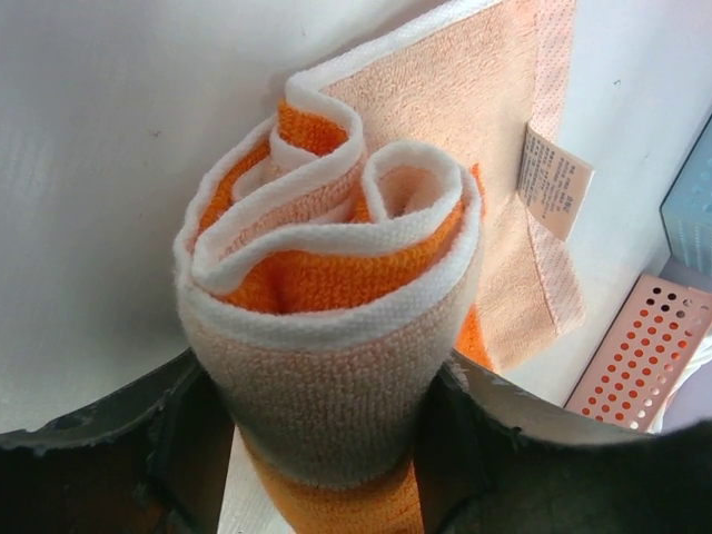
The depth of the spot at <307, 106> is 11 cm.
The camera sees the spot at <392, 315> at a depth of 8 cm.
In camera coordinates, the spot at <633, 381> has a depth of 56 cm.
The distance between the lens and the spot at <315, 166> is 9 cm.
